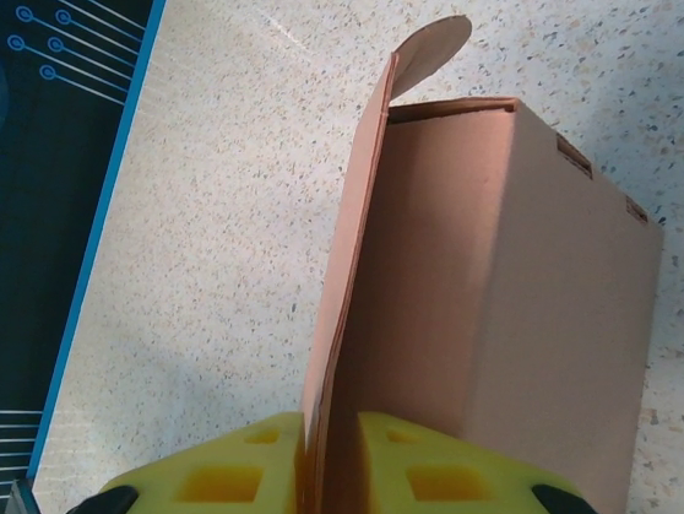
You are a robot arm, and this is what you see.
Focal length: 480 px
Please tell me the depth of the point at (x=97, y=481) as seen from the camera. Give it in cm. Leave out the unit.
42.6
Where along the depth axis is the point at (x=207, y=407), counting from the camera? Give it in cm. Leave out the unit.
32.6
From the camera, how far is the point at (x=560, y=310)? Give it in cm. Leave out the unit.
10.7
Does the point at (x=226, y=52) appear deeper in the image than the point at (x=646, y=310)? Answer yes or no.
yes
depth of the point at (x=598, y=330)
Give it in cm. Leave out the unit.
12.4
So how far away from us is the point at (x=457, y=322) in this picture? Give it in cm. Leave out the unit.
8.7
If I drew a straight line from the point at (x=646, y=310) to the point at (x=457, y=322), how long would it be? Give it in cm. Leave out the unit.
9.9
